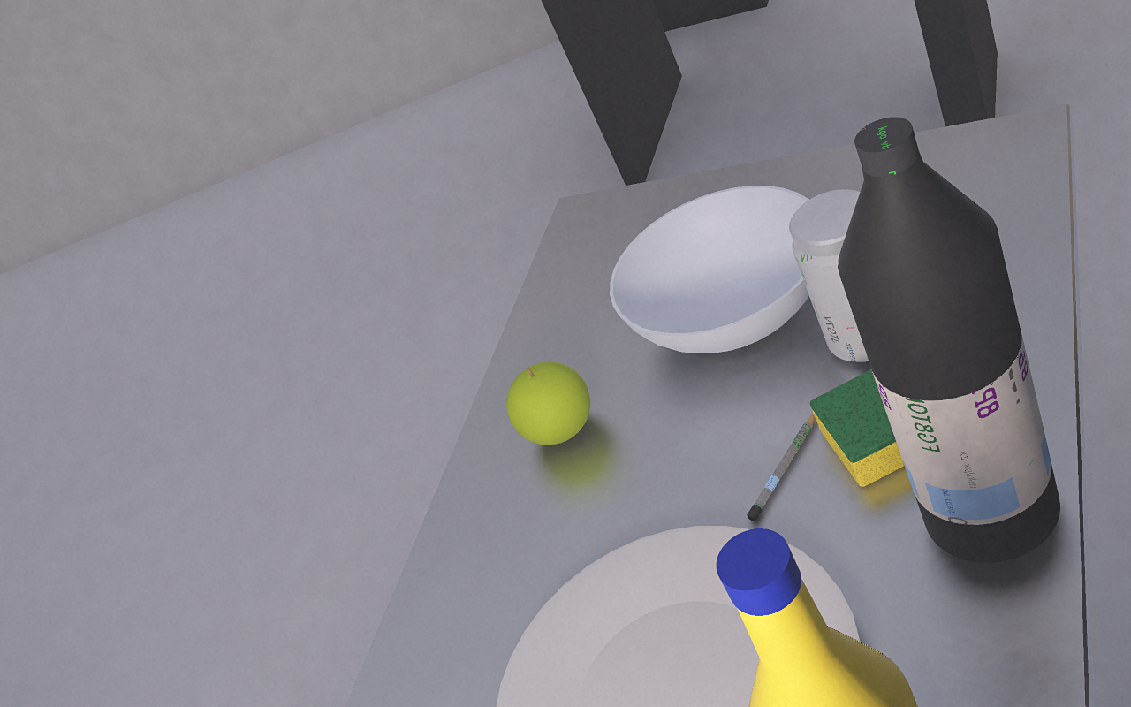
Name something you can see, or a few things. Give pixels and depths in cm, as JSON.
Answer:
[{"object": "bowl", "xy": [713, 271], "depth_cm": 111.0}]

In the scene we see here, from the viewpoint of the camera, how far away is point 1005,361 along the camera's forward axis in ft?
2.249

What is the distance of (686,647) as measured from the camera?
0.828 metres

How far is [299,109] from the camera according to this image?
125.03 inches

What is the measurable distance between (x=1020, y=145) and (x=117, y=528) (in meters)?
1.826

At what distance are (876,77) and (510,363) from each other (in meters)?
1.505

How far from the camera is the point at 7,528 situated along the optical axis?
96.84 inches

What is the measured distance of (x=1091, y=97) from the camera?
206.8 cm

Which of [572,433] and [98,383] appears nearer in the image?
[572,433]

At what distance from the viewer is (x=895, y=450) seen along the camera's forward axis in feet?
2.812

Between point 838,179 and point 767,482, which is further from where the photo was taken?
point 838,179

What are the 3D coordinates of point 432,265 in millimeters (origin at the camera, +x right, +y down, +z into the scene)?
(-278, -184, 2537)

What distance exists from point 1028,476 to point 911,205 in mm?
214

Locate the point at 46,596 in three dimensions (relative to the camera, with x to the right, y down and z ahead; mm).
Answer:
(-958, 448, 2236)

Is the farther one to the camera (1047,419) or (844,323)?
(844,323)

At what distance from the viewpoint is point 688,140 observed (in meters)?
2.488

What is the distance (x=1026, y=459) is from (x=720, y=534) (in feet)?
0.735

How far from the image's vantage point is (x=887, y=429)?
858 millimetres
